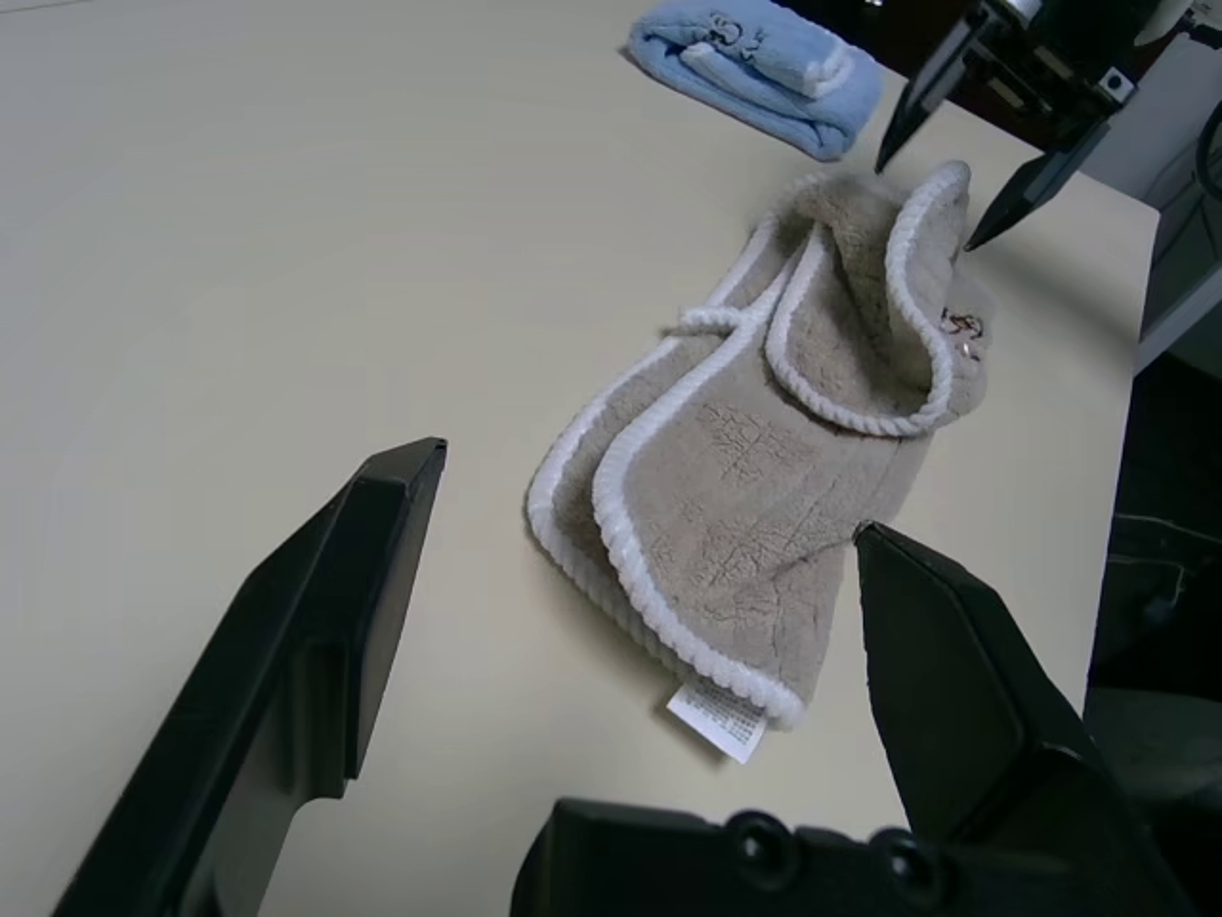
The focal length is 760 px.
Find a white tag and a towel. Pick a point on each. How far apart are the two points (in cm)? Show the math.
White tag: pixel (715, 711), depth: about 23.0 cm
Towel: pixel (701, 497), depth: about 28.3 cm
Gap across the image: about 6.3 cm
Depth gap = 28.3 - 23.0 = 5.3 cm
Straight-line distance = sqrt(gap across the image^2 + depth gap^2) = sqrt(6.3^2 + 5.3^2) = 8.2 cm
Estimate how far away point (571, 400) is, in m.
0.313
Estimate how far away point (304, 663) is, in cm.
7.6
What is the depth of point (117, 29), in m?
0.427
